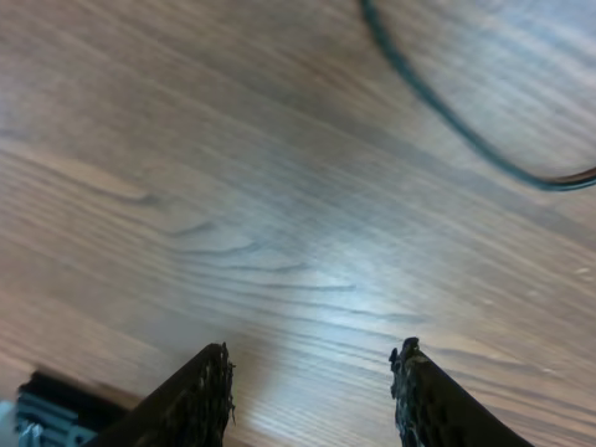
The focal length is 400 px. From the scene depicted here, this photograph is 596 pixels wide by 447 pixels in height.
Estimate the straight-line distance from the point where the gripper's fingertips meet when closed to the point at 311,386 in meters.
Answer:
0.209

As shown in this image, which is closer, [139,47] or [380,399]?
[139,47]

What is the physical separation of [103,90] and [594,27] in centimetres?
23.7

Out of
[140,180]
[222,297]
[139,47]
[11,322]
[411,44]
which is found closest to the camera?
[411,44]

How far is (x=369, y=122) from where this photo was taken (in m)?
0.199

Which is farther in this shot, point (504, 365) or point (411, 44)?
point (504, 365)

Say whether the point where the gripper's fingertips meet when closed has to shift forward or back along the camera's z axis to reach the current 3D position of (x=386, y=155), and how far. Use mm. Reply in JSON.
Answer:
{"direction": "forward", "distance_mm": 109}

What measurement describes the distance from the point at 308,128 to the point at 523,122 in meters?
0.103

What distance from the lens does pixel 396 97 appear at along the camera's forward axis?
0.191 m

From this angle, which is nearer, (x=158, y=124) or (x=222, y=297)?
(x=158, y=124)

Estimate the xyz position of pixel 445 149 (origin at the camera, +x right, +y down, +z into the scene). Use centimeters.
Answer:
(7.3, -3.7, 19.7)

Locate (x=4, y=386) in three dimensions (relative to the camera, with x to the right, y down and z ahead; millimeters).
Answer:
(-257, 143, 364)

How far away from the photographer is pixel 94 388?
0.338 metres

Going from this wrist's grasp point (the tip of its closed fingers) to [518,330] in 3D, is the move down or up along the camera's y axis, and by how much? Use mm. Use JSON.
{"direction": "down", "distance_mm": 30}

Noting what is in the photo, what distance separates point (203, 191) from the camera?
0.236 meters

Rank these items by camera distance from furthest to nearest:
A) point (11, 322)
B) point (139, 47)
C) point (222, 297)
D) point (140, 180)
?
point (11, 322)
point (222, 297)
point (140, 180)
point (139, 47)

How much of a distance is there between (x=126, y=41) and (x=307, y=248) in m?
0.145

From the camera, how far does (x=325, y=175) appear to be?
0.216m

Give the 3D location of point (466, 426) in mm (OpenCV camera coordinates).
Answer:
(25, 31, 59)

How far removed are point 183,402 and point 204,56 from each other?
0.178 m

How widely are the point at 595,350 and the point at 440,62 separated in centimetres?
19.1

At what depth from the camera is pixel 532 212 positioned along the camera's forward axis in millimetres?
201

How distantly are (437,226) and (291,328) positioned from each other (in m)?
0.117

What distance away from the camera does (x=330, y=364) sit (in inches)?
10.78

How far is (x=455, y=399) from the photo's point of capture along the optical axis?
0.220 feet

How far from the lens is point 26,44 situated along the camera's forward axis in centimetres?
21.9

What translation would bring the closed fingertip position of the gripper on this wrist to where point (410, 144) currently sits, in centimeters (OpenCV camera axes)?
(5.2, -7.3, 10.4)
